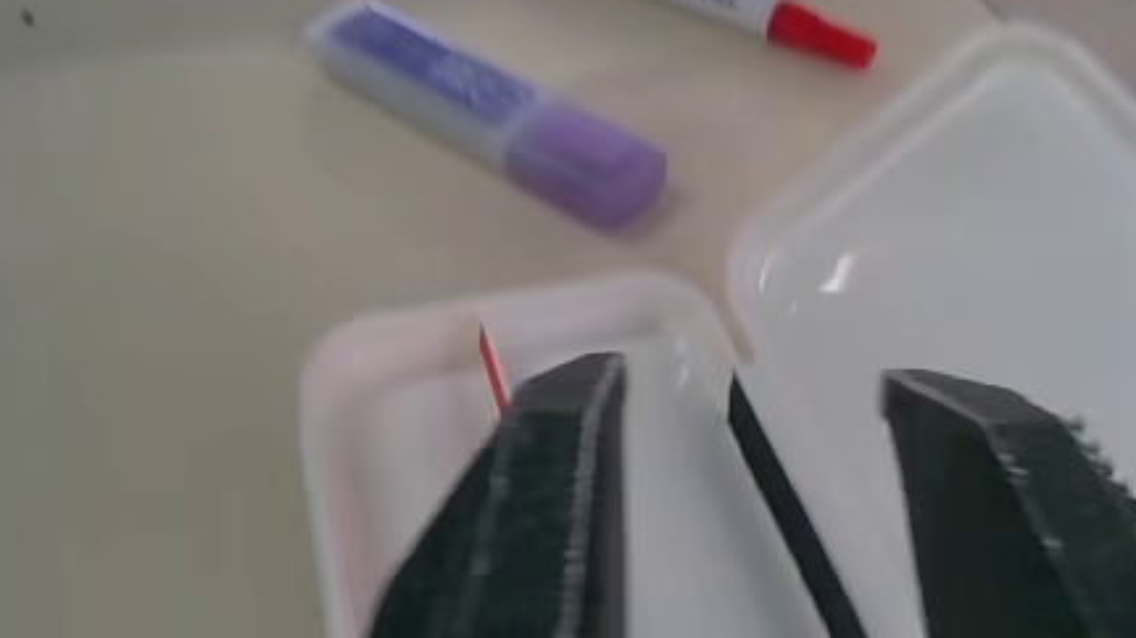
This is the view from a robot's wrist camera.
**Does the purple highlighter near (560, 148) surpass 5 centimetres in width?**
no

**For my depth test, please say which of the purple highlighter near (560, 148) and the red marker near (786, 22) is the farther object.**
the red marker

